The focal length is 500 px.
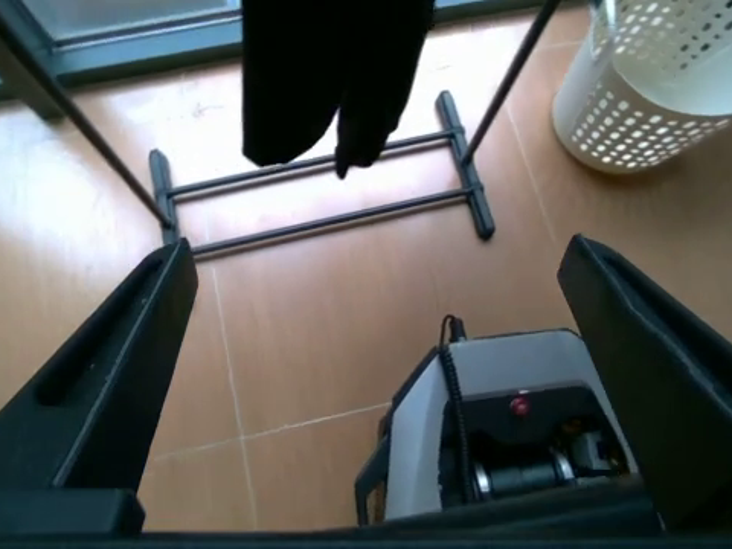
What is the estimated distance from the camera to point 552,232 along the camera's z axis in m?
1.30

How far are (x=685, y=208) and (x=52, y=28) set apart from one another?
1690 millimetres

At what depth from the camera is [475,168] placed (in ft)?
4.23

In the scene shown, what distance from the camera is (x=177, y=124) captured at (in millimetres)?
1251

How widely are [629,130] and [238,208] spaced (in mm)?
920

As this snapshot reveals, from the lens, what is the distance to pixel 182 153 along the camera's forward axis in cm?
123.2

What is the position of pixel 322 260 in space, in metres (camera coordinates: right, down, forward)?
(-0.107, -0.037, 1.225)

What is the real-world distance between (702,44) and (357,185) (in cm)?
90.9

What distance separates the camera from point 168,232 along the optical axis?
118.1 cm

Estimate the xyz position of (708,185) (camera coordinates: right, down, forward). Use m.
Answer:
(0.931, -0.243, 1.370)

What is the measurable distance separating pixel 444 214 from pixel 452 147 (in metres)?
0.18

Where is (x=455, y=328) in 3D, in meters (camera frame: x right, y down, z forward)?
(0.206, 0.124, 1.154)

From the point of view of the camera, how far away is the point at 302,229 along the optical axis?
4.019ft

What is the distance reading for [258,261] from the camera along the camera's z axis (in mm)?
1216

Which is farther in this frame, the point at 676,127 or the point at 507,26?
the point at 507,26

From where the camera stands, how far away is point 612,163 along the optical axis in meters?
1.26

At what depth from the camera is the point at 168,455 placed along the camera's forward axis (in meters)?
1.10

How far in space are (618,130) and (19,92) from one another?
137.8cm

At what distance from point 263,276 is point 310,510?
54.6 cm
